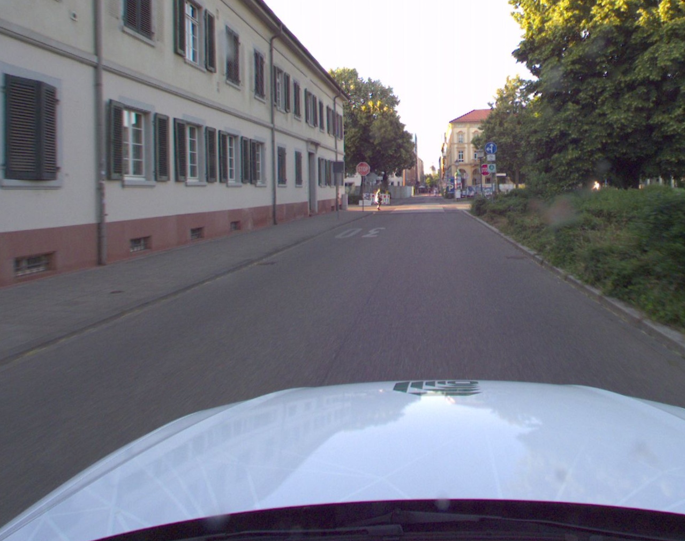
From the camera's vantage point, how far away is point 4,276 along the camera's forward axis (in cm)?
913

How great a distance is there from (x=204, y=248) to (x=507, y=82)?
59.3 metres

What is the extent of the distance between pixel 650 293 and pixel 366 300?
3701 mm

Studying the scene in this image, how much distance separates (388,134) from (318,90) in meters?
21.1

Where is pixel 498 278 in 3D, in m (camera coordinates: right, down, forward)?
(2.71, 0.15, 8.79)

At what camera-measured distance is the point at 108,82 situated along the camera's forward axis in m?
11.3

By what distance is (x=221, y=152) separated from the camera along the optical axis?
1692 cm

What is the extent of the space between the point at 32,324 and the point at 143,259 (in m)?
5.48

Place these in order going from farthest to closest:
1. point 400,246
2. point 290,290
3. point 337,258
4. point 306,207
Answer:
point 306,207, point 400,246, point 337,258, point 290,290

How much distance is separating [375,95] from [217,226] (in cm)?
4234

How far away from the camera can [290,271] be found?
11069mm

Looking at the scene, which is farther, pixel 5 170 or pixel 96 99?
pixel 96 99

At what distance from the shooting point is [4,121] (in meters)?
8.82

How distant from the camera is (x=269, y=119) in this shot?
848 inches

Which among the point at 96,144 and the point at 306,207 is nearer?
the point at 96,144

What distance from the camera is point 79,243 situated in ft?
35.4

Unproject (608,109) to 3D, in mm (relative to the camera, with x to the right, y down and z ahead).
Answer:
(12343, -7243, 21754)

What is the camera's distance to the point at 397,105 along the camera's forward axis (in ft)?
187

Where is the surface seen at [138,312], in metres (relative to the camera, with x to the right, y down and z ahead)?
(-2.73, 0.50, 7.94)

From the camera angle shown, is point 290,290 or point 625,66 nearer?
point 290,290

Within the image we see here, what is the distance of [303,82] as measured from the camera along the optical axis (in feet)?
88.6

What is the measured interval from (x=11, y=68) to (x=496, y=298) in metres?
8.38

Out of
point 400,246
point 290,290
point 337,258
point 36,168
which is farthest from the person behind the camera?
point 400,246
